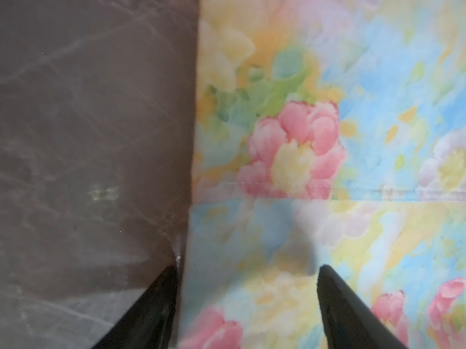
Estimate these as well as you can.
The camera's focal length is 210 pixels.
Query: What forward distance along the gripper's pointing direction separates the fingertips from the cloth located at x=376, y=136? Reply in plain English.
Result: I'd say 0.020 metres.
Query: Test item: indicate whether the cloth is located left or right of the gripper. Reply in plain English.
Result: That's right.
